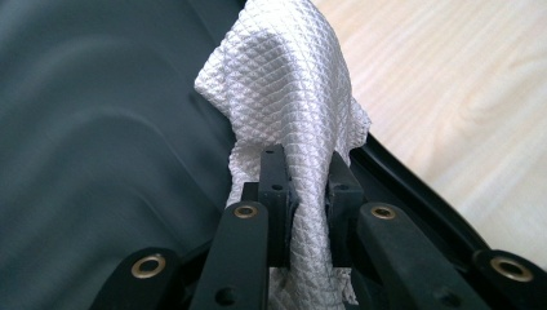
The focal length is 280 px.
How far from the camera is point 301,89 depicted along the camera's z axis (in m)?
0.092

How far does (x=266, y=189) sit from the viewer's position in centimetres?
8.0

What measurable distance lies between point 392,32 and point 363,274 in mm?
330

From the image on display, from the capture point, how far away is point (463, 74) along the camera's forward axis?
29.4cm

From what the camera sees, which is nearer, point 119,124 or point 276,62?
point 276,62

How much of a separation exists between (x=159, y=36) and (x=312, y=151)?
25.3cm

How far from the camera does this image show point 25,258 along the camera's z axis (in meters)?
0.218

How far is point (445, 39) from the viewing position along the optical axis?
314 mm

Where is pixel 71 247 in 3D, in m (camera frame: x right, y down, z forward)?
(-0.160, 0.074, 0.221)

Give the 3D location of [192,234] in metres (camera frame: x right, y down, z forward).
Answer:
(-0.063, 0.064, 0.224)

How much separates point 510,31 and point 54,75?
0.476 metres

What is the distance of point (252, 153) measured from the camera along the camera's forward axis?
15.3 centimetres

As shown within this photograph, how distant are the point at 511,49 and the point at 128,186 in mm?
410

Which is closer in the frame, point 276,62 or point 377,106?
point 276,62

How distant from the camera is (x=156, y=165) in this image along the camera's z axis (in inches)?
9.48

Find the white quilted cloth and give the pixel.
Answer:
[290,97]

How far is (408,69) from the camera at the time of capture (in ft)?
1.000

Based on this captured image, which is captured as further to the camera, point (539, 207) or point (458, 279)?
point (539, 207)
